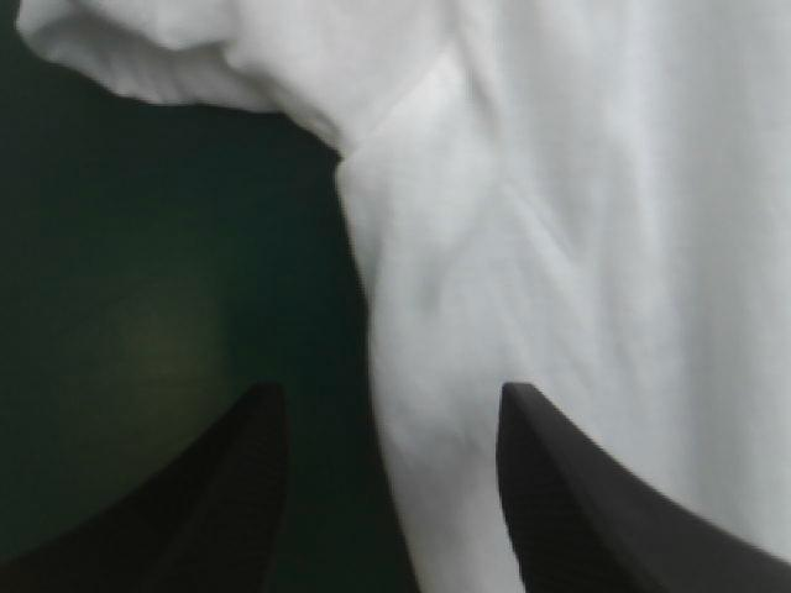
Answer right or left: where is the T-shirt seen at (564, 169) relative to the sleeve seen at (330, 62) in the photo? right
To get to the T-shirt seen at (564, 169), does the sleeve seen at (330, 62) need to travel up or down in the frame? down
